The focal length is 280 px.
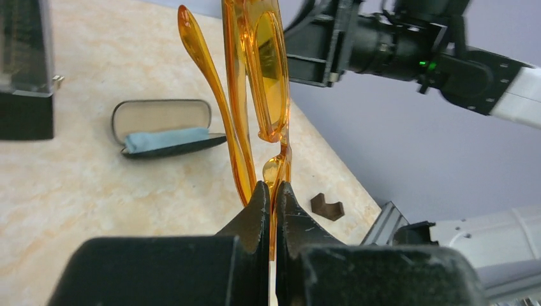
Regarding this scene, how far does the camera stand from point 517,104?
0.275 metres

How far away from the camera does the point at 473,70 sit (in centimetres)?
26.6

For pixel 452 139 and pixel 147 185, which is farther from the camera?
pixel 452 139

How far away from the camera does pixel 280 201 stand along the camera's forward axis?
11.2 centimetres

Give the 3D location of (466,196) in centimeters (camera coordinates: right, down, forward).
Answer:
(45.3, 10.3, 64.4)

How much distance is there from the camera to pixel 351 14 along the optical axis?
256mm

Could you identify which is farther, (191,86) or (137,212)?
(191,86)

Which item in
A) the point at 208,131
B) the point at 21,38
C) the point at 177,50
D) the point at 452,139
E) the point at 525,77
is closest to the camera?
the point at 21,38

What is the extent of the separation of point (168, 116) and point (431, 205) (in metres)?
0.653

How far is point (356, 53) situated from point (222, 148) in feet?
0.932

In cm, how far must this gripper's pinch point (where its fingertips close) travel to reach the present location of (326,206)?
39.6

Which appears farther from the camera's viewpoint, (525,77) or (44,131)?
(44,131)

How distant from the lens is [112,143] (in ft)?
1.195

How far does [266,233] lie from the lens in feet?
0.261

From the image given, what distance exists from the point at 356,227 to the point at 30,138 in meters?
0.557

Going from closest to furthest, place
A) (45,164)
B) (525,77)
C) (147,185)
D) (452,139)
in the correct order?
(525,77), (45,164), (147,185), (452,139)

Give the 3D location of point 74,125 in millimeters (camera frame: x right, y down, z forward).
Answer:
(-255, -35, 346)

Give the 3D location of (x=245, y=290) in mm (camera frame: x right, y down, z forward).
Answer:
(-5, 23, 46)

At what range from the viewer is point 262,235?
0.078 metres

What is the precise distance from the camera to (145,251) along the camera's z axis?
0.106 ft

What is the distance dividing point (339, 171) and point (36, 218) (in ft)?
1.894

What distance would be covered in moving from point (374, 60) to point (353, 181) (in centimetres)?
45.3

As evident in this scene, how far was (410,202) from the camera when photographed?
0.724 meters

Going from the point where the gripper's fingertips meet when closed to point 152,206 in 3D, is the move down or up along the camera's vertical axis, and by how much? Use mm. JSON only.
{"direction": "down", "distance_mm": 48}

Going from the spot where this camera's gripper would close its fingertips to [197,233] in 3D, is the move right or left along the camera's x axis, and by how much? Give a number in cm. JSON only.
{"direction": "left", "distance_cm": 10.1}

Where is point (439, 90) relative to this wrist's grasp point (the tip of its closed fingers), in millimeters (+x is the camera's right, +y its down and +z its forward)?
(174, -86, 139)

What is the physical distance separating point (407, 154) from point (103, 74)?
0.670 m
